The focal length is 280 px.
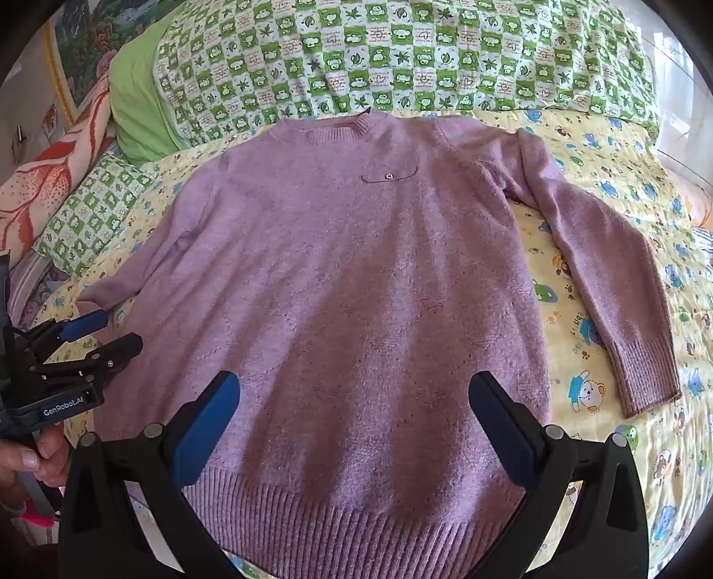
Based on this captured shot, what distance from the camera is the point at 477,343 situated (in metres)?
0.167

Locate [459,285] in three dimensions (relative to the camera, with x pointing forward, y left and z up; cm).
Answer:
(20.8, -8.4, 0.7)

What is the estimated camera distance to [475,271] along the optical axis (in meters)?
0.210

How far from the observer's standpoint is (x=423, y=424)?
5.71 inches

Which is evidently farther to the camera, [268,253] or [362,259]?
[268,253]

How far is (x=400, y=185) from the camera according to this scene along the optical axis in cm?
29.9

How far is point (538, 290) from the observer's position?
198 millimetres

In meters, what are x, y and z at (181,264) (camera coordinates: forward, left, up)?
(0.308, 0.227, 0.038)

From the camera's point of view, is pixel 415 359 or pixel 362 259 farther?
pixel 362 259

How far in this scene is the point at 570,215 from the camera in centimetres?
22.2

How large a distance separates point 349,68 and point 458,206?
35.4 centimetres

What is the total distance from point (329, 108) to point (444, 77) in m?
0.230

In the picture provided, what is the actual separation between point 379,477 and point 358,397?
0.054m

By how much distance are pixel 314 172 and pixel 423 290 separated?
0.243 metres

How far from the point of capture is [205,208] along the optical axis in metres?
0.364

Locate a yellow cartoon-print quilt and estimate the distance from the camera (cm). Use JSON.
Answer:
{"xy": [579, 347], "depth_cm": 15.5}

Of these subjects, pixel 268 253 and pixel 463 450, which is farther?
pixel 268 253

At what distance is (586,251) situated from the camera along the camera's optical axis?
0.655 feet
